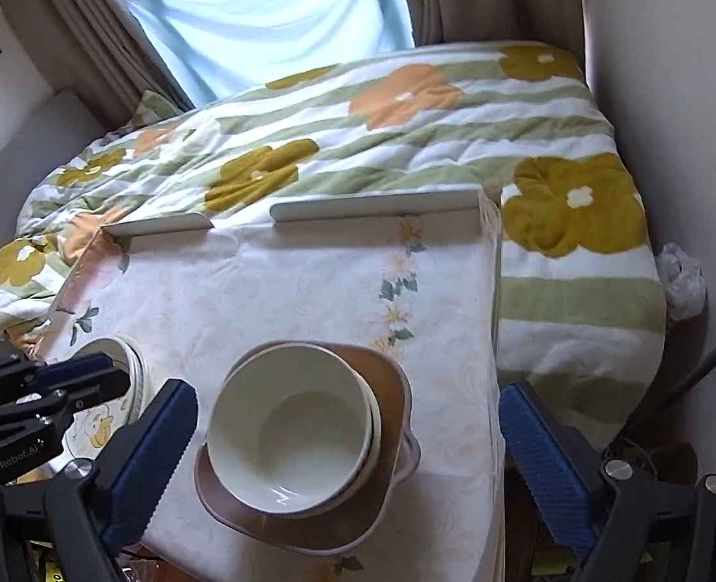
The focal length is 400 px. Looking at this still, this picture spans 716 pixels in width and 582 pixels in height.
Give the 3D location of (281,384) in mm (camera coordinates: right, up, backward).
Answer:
(-54, -67, -274)

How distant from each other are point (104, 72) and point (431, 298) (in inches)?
69.10

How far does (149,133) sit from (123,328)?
1.172m

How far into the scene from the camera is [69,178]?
3.721 ft

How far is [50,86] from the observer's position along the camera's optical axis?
1.236 m

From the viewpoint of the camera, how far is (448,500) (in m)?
0.239

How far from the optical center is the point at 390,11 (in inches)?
44.98

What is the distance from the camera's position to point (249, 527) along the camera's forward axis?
20.7 centimetres

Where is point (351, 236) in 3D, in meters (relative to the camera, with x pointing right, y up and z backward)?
(-0.006, 0.056, -0.412)

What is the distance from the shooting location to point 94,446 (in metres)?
0.334

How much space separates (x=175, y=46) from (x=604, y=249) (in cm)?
170.3

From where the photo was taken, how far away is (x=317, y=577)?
22.7cm

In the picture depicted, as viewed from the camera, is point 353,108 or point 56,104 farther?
point 56,104

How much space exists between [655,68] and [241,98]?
1132mm

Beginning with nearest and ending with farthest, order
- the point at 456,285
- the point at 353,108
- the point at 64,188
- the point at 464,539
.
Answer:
the point at 464,539
the point at 456,285
the point at 353,108
the point at 64,188

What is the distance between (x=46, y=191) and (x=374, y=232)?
1369 mm

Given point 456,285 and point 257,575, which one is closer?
point 257,575

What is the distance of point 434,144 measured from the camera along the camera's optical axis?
29.82 inches

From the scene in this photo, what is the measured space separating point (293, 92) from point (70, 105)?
3.786 feet

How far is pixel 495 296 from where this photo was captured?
0.275 metres

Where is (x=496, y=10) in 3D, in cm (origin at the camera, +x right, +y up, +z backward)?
(42.9, 84.4, -93.6)

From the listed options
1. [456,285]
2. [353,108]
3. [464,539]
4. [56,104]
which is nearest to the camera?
[464,539]

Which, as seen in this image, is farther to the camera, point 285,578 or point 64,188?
point 64,188
